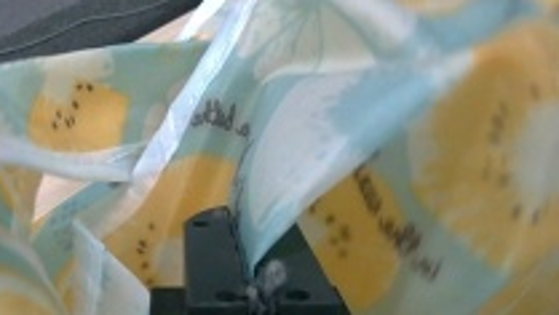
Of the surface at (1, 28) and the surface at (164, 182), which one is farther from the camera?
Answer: surface at (1, 28)
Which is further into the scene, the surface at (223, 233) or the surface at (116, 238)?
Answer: surface at (116, 238)
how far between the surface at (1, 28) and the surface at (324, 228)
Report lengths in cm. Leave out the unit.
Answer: 156.8
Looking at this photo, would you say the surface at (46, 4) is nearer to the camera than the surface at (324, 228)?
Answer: no
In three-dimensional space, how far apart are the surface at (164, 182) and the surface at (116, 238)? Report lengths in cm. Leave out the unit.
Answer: 2.0
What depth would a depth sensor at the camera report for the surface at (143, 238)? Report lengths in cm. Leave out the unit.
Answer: 14.7
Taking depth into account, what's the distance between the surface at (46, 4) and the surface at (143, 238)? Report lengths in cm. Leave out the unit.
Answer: 157.2
